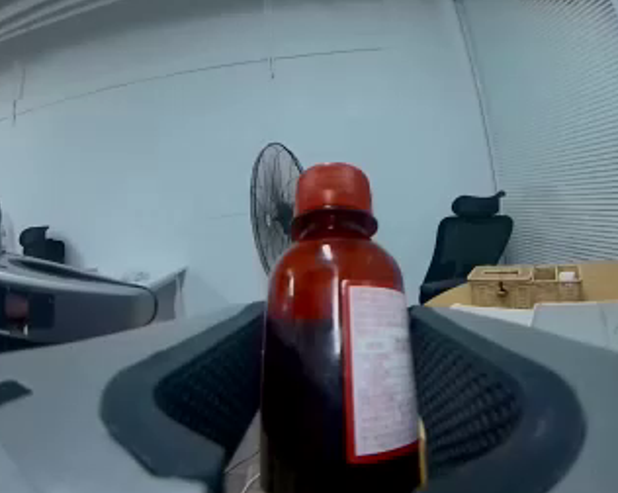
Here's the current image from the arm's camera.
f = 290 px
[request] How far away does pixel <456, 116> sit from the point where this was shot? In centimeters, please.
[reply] ~168.6 cm
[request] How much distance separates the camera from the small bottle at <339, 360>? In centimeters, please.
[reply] ~9.8 cm
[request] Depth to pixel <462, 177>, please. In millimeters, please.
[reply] ~1731 mm
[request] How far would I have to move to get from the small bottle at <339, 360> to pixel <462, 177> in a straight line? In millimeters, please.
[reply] ~1962 mm
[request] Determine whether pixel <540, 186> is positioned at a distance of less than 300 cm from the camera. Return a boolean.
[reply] true
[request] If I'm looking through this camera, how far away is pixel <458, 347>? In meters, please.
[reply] ~0.086 m
